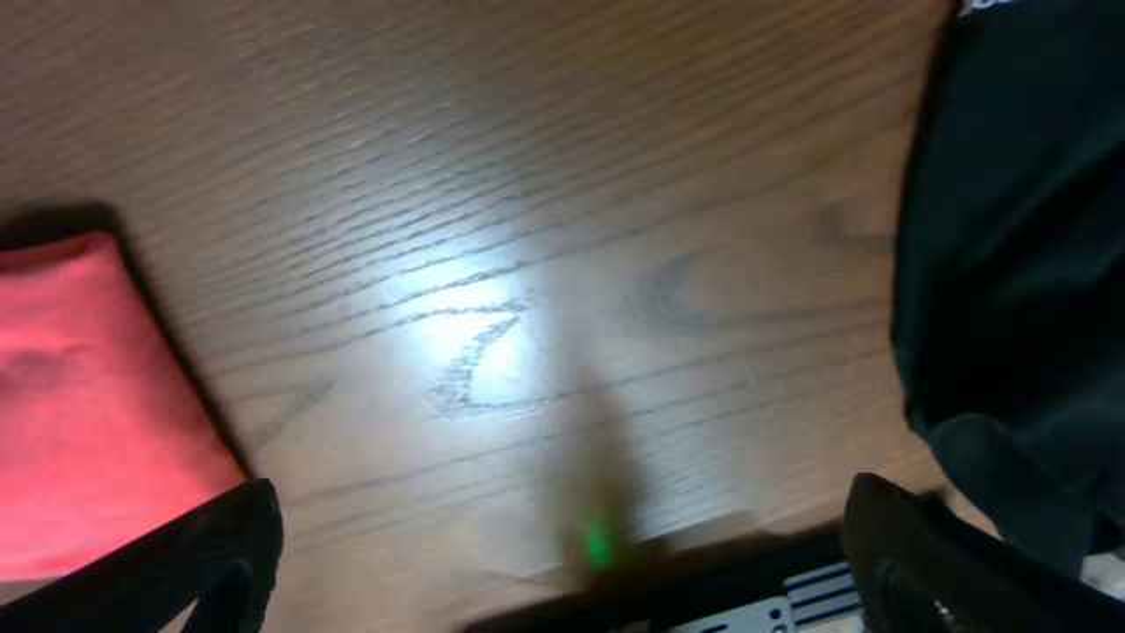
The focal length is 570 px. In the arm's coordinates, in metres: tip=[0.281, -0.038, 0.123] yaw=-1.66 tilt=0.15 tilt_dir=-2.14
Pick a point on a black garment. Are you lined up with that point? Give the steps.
Black garment: pixel (1009, 283)
Where the gripper would land: (511, 234)
Gap right in the picture ~ 0.189 m
Gap up in the picture ~ -0.017 m
Picture right, in the arm's axes = (cos(yaw), sin(yaw)) = (cos(-1.66), sin(-1.66)) = (-0.089, -0.996)
Picture up, in the arm's axes = (-sin(yaw), cos(yaw)) = (0.996, -0.089)
Move = gap right * picture right + gap up * picture up = 0.189 * (-0.089, -0.996) + (-0.017) * (0.996, -0.089) = (-0.034, -0.187) m
Target = tip + move = (0.281, -0.038) + (-0.034, -0.187) = (0.247, -0.225) m
Length of the move = sqrt((-0.034)**2 + (-0.187)**2) = 0.190 m
Lined up (within 0.02 m)? 0.190 >= 0.02, so no
